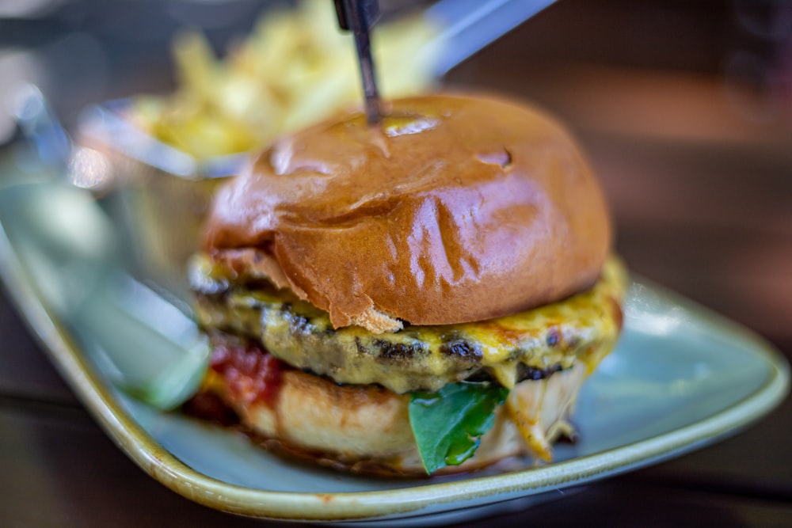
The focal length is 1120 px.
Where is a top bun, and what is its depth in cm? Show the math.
Location: (420, 215)
Opposite edges: (208, 222), (604, 209)
Size in the image = √((604 - 208)² + (222 - 209)²) = 396 px
Physical size ≈ 10.2 cm
Distance from the camera = focal length · physical size / size in the image = 1120 · 10.2 / 396 = 28.8 cm
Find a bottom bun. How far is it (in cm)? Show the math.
Location: (386, 421)
Opposite edges: (203, 389), (570, 427)
Size in the image = √((570 - 203)² + (427 - 389)²) = 369 px
Physical size ≈ 9.9 cm
Distance from the camera = focal length · physical size / size in the image = 1120 · 9.9 / 369 = 30.0 cm
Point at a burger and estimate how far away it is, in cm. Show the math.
Location: (409, 287)
Opposite edges: (212, 341), (608, 233)
Size in the image = √((608 - 212)² + (341 - 233)²) = 410 px
Physical size ≈ 10.6 cm
Distance from the camera = focal length · physical size / size in the image = 1120 · 10.6 / 410 = 29.0 cm
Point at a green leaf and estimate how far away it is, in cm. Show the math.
Location: (453, 421)
Opposite edges: (418, 451), (496, 384)
Size in the image = √((496 - 418)² + (451 - 384)²) = 103 px
Physical size ≈ 2.6 cm
Distance from the camera = focal length · physical size / size in the image = 1120 · 2.6 / 103 = 28.3 cm
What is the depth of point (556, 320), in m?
0.290
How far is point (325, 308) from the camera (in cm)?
28.2
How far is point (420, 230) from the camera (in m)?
0.277
